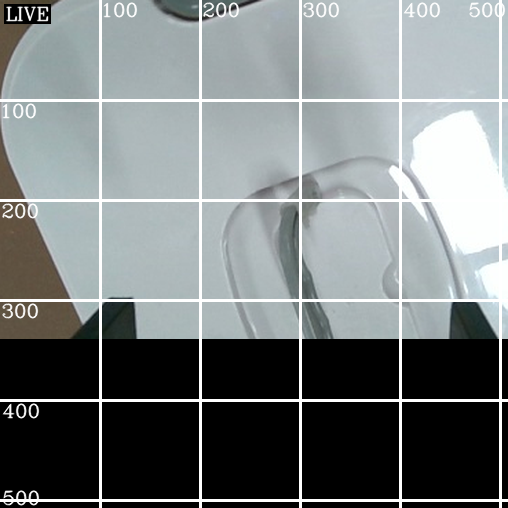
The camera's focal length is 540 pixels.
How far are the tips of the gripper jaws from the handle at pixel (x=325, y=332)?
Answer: 3.2 in
